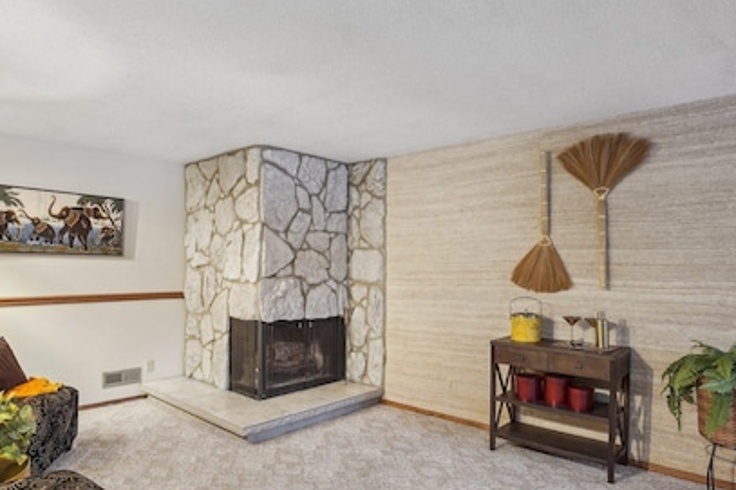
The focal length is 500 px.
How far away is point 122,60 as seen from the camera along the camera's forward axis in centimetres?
260

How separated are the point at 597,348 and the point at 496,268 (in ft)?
3.31

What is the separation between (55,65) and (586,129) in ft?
11.0

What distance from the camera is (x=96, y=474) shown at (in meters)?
3.03

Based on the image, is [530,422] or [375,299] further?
[375,299]

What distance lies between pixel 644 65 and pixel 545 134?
118cm

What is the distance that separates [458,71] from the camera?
2731 millimetres

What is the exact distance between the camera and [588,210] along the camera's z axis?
142 inches

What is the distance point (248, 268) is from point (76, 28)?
249cm

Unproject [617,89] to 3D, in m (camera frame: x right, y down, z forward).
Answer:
(1.45, -0.89, 3.01)

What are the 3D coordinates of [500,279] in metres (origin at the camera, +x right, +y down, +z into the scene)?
(1.06, 0.29, 4.02)

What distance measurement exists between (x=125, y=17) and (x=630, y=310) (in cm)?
337

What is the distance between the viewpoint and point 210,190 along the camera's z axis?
4.93 metres

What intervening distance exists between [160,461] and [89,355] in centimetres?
170

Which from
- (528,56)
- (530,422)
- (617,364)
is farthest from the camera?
(530,422)

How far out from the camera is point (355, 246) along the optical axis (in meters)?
5.10

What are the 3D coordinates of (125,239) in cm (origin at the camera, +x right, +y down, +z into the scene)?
(-233, -4, 476)

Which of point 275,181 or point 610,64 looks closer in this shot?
point 610,64

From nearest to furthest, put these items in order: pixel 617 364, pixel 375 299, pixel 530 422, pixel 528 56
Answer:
pixel 528 56
pixel 617 364
pixel 530 422
pixel 375 299

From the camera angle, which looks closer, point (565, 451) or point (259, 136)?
point (565, 451)

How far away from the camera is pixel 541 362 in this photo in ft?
11.0

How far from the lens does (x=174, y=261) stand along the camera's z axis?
5.14 metres

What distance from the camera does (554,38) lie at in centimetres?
236
